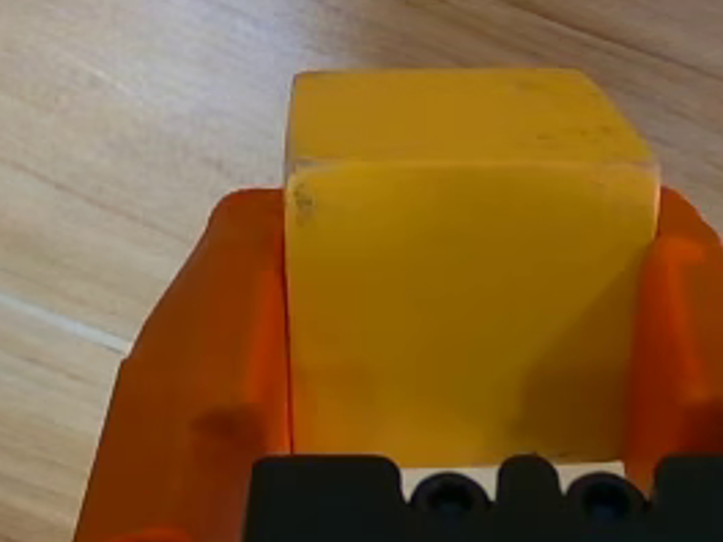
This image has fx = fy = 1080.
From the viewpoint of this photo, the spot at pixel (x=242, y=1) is 7.5 inches away.
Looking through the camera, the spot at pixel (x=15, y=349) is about 9.0 inches away.
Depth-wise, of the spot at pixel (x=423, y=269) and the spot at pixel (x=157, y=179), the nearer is the spot at pixel (x=423, y=269).
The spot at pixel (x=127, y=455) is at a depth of 4.0 inches.
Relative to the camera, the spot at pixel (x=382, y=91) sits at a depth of 5.5 inches.
